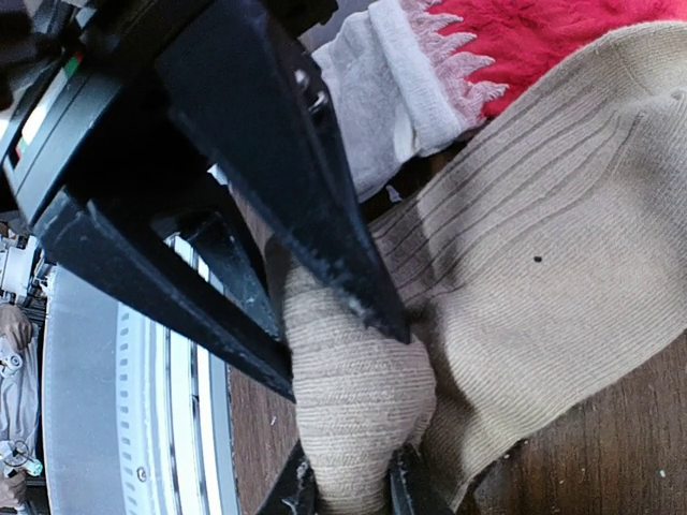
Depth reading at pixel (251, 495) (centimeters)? 12.1 cm or so.
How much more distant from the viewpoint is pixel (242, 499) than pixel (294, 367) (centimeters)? Pixel (242, 499) sits 4.5 cm further back.
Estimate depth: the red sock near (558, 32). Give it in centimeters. Approximately 8.2 cm.
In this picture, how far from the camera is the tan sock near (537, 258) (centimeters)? Roughly 7.3 cm from the viewpoint.
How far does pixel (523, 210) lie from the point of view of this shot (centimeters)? 7.7 cm.
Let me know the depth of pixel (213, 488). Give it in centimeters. The camera is 13.5 cm from pixel (213, 488).
